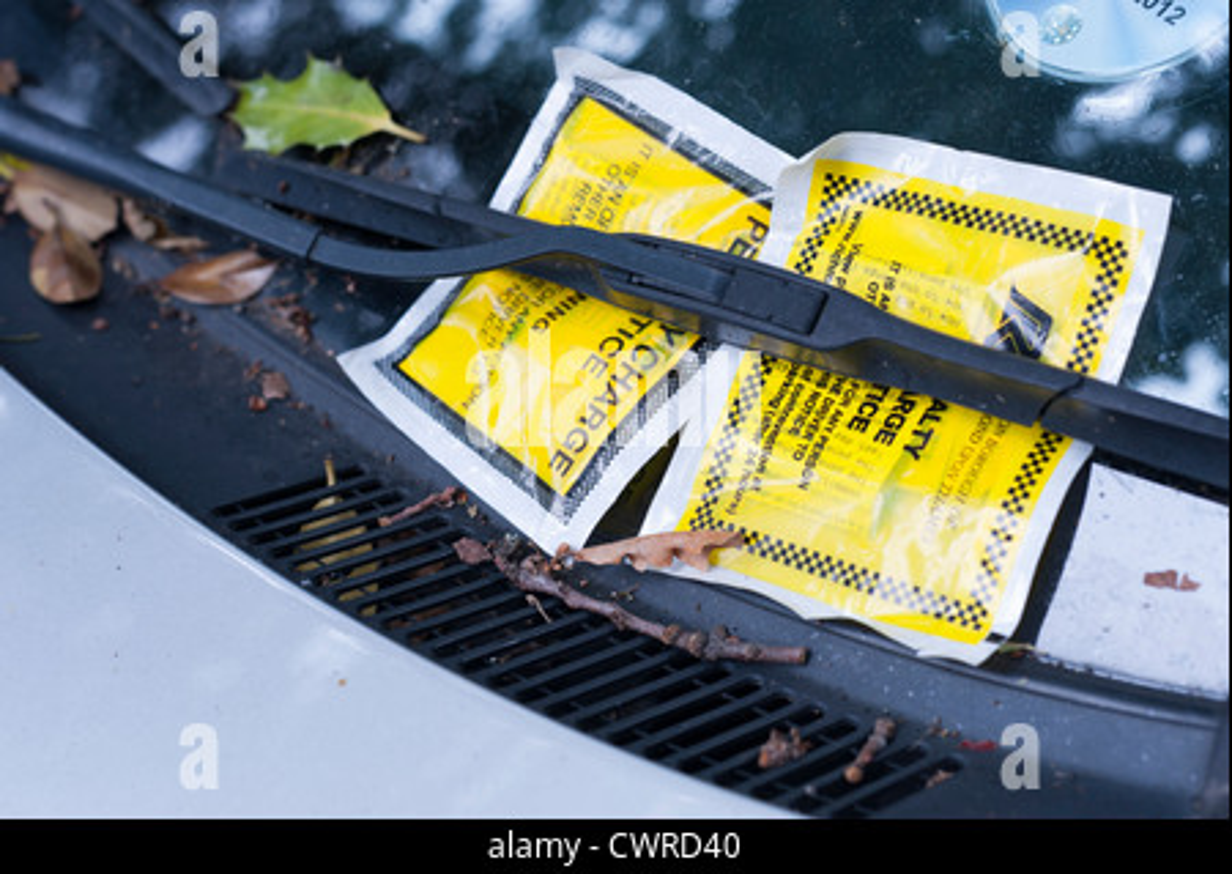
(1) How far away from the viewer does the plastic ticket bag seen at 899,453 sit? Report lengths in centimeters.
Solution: 65.3 centimeters
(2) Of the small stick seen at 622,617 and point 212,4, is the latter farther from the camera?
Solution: yep
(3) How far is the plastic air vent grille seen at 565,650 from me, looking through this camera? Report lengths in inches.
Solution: 25.8 inches
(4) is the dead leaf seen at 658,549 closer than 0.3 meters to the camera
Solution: nope
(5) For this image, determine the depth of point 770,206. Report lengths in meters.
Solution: 0.693 meters
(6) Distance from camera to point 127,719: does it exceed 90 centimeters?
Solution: nope
